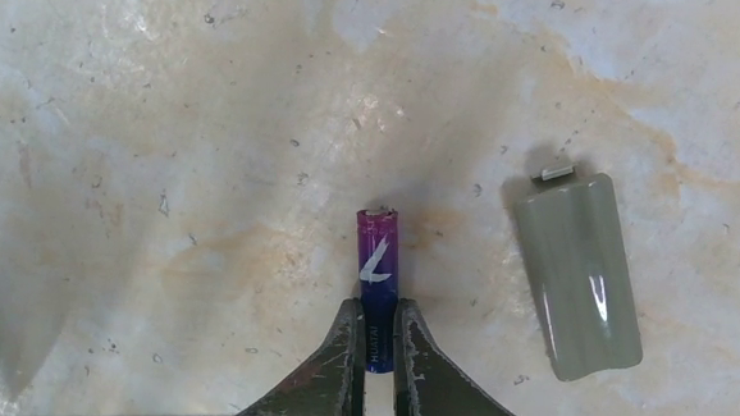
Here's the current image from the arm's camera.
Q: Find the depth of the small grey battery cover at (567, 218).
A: 13.4 centimetres
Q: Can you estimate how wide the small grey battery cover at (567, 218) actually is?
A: 2.4 centimetres
